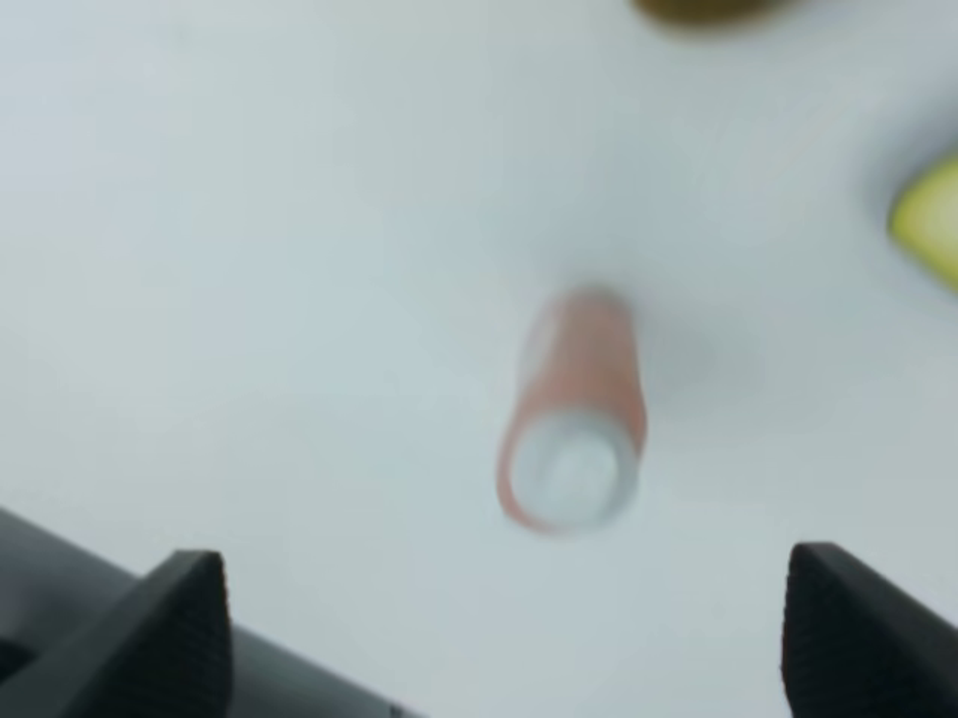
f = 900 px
If the jaws kept going straight ahead, would they pass within 0.8 centimetres of the upright pink bottle seen at <575, 412>? Write 1 for yes and 0 for no.
0
What's the range from the camera to the halved avocado seen at <934, 219>? Answer in centimetres. Roughly is fine. Answer in a sentence.
The image puts the halved avocado seen at <934, 219> at a depth of 25 centimetres.
In the direction the gripper is pointing, how far off is the upright pink bottle seen at <575, 412>? Answer in centimetres. Roughly is fine. Answer in a sentence.
For the fingertips to be even with the upright pink bottle seen at <575, 412>, the arm must advance 8 centimetres.
To aim at the halved avocado seen at <934, 219>, where should the TCP go, across and up or down? Answer in centimetres. Roughly is fine. Answer in a sentence.
Getting the TCP in line with the halved avocado seen at <934, 219> takes 12 centimetres right and 1 centimetre up.
